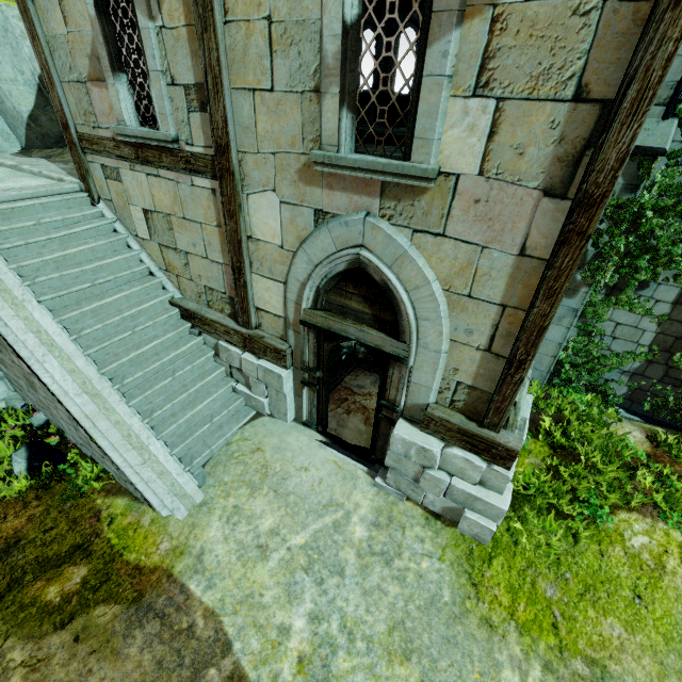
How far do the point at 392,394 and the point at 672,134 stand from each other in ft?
19.3

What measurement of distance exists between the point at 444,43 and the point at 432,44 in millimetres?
112

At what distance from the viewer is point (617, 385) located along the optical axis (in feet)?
24.3

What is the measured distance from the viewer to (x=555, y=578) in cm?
474

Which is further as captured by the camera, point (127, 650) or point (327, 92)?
point (127, 650)

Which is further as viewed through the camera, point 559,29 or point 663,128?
point 663,128

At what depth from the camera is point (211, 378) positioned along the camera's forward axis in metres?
6.63

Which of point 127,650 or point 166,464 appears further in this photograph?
point 166,464

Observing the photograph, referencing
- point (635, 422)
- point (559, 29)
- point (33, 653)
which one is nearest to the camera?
point (559, 29)

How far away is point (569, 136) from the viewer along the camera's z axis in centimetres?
279

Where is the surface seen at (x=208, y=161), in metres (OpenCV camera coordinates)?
(-1.89, -2.56, 4.86)

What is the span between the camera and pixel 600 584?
4676mm

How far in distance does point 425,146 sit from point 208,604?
596cm

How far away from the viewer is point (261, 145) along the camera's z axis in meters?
4.33

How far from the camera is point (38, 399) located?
19.4ft

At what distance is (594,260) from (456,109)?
492 cm

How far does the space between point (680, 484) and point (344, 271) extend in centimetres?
643

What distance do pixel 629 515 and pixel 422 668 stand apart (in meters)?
3.95

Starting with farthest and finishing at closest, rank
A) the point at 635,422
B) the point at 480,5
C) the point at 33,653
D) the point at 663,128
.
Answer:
1. the point at 635,422
2. the point at 663,128
3. the point at 33,653
4. the point at 480,5

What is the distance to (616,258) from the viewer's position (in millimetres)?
5941

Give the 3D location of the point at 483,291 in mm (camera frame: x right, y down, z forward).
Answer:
(1562, -544, 3744)

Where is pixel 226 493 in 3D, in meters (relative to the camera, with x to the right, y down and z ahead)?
(-1.89, 2.52, 5.62)

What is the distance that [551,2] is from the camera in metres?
2.50
